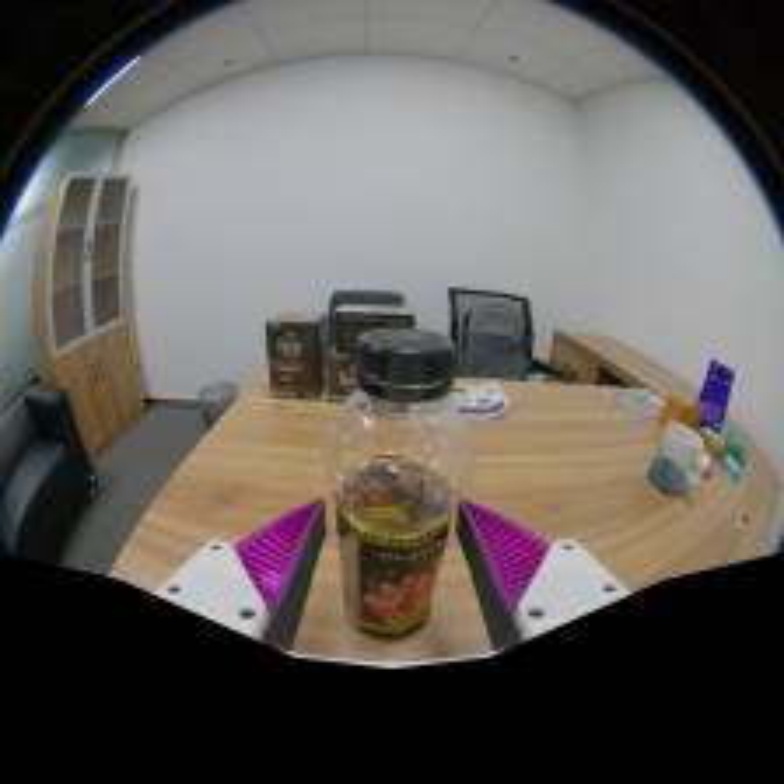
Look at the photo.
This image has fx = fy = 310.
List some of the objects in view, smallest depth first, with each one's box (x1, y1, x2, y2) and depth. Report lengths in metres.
1. brown box: [329, 304, 416, 354]; 0.491 m
2. brown box: [266, 312, 326, 399]; 0.515 m
3. brown box: [326, 350, 357, 402]; 0.524 m
4. white plastic packet: [452, 382, 511, 416]; 0.605 m
5. wooden cabinet: [550, 329, 644, 388]; 1.150 m
6. black mesh office chair: [448, 287, 570, 382]; 1.247 m
7. black mesh office chair: [329, 290, 406, 346]; 1.457 m
8. gray trash can: [200, 382, 238, 430]; 1.635 m

